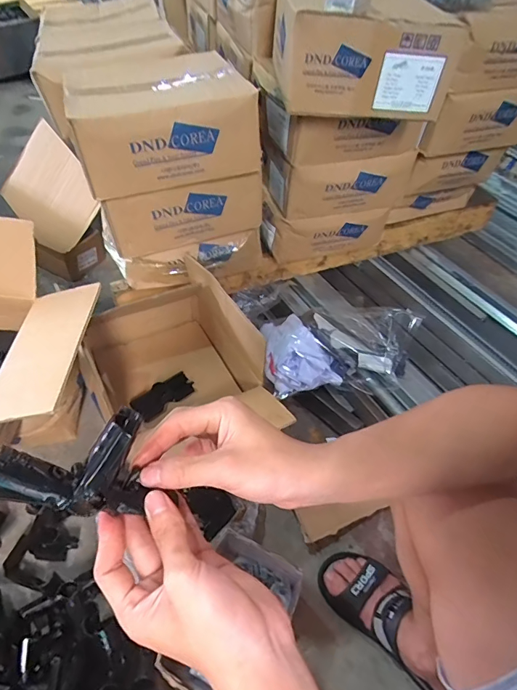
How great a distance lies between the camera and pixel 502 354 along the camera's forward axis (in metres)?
1.044

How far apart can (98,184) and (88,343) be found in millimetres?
356

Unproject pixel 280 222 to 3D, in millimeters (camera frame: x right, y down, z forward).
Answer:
(51, -282, 940)

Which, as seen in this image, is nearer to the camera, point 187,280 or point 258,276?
point 187,280

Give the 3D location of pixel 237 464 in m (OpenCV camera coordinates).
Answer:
(-0.015, 0.087, 0.296)

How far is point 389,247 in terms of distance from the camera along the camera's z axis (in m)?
1.221

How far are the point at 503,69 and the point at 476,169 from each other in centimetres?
26.8

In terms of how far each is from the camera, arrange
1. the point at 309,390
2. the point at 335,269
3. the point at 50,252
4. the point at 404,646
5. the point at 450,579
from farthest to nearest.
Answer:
the point at 335,269, the point at 50,252, the point at 309,390, the point at 404,646, the point at 450,579

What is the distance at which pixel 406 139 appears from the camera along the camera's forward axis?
858mm

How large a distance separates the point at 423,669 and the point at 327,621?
0.518ft

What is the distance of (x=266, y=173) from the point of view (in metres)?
0.986

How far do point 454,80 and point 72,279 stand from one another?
40.78 inches

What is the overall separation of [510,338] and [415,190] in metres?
0.465

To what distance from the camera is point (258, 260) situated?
1.012 m

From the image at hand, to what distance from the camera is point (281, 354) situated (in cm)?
89.4

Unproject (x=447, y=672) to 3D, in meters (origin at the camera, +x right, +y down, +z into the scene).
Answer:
(0.219, 0.380, 0.473)

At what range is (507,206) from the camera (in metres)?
1.674

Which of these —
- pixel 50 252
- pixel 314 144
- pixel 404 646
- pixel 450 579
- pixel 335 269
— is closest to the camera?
pixel 450 579

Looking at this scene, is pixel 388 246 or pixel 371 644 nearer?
pixel 371 644

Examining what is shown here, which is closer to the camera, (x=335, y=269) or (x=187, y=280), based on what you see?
(x=187, y=280)

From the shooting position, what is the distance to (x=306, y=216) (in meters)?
0.940

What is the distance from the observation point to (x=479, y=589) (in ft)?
1.345

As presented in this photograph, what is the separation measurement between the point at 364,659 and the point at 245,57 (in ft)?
3.900
